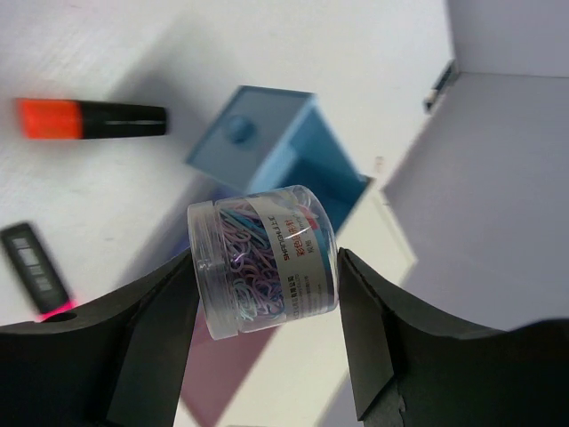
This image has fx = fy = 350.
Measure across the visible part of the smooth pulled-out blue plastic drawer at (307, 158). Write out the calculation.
True size ~ 12.8 cm
Opposite edges: (220, 115), (364, 187)
Apparent size = sqrt((364 - 220)**2 + (187 - 115)**2) = 161 px
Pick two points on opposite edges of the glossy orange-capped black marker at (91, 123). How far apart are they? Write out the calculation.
True size ~ 2.7 cm
Opposite edges: (91, 138), (92, 102)
Apparent size = sqrt((92 - 91)**2 + (138 - 102)**2) = 36 px
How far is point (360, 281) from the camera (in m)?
0.11
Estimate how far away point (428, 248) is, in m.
0.57
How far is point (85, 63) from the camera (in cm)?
25.4
